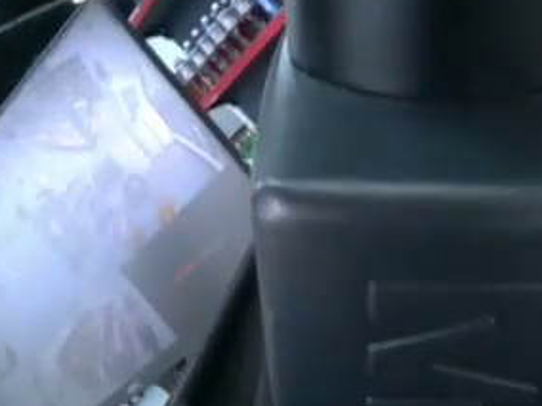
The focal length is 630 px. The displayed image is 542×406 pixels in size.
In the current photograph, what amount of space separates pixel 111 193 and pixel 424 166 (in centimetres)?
54.4

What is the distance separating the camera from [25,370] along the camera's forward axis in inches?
25.66

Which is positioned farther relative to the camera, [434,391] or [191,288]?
[191,288]

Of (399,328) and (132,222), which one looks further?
(132,222)

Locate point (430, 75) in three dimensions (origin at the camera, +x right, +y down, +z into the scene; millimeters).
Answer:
(14, -11, 55)

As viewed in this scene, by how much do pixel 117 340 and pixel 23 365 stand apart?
117 mm

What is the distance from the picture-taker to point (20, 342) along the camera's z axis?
64.6 centimetres

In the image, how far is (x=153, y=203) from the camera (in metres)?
0.559

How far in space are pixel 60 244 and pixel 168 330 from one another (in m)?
0.128

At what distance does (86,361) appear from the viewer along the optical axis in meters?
0.622

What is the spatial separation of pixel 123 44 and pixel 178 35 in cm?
161.1

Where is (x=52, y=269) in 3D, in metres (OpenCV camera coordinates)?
(-0.202, 0.064, 0.613)

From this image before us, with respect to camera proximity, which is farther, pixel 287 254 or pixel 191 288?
pixel 191 288

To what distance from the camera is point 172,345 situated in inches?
22.96

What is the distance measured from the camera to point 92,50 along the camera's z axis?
1.795 feet

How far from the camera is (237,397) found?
0.082m

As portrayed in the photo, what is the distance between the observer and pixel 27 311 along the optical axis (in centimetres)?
63.4

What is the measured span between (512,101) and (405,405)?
0.101ft

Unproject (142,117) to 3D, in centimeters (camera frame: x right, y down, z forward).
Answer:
(-10.5, -7.0, 54.6)

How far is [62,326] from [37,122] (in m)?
0.193

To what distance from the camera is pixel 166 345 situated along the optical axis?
1.919 ft
